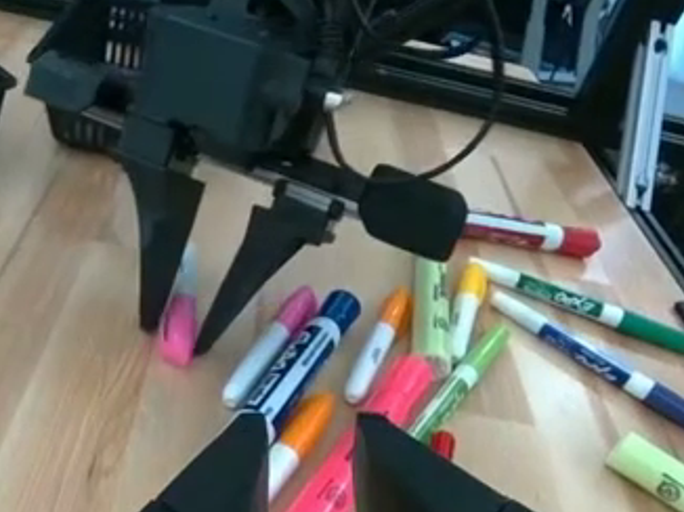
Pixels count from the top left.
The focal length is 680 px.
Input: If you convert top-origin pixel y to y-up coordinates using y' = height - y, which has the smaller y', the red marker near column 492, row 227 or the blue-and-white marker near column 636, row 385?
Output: The blue-and-white marker.
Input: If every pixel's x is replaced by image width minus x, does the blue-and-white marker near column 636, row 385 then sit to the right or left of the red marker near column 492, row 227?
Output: Left.
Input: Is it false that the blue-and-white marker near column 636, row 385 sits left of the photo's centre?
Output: Yes.
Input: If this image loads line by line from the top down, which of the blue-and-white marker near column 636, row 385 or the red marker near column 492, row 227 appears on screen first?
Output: The red marker.
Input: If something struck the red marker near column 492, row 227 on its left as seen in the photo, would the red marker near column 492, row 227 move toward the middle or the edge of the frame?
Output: The edge.
